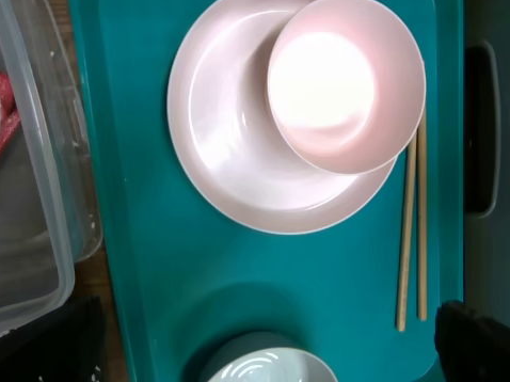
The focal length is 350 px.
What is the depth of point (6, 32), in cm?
15.7
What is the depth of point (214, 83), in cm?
25.6
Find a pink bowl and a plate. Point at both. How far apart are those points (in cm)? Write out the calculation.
Pink bowl: at (346, 82), depth ≈ 28.1 cm
Plate: at (276, 194), depth ≈ 27.7 cm
Offset across the image ≈ 10.7 cm
Depth offset = 28.1 - 27.7 = 0.4 cm
Total distance = √(offset across the image² + depth offset²) = √(10.7² + 0.4²) = 10.7 cm
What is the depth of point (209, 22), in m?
0.241
